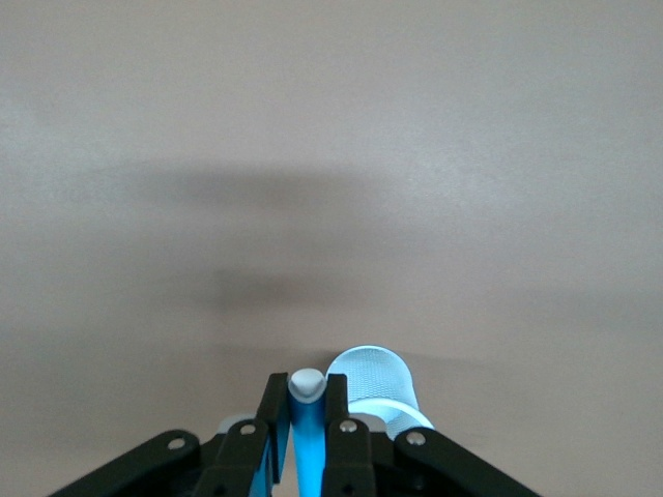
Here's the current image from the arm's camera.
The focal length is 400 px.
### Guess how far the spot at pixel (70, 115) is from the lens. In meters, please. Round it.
about 0.35 m

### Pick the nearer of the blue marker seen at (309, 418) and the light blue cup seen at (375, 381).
the blue marker

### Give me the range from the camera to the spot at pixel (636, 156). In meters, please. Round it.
about 0.33 m

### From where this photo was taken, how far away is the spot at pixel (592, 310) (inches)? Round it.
about 14 in

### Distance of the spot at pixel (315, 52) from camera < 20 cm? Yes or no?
no

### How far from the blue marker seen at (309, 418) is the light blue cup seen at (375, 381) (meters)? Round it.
about 0.17 m

